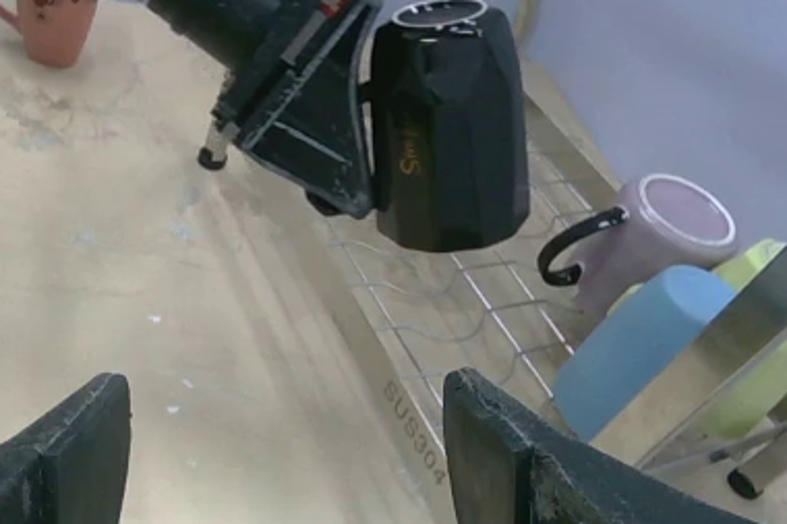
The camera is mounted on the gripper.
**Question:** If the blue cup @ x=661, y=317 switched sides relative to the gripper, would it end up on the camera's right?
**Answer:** no

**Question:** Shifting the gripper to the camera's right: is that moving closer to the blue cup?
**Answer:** yes

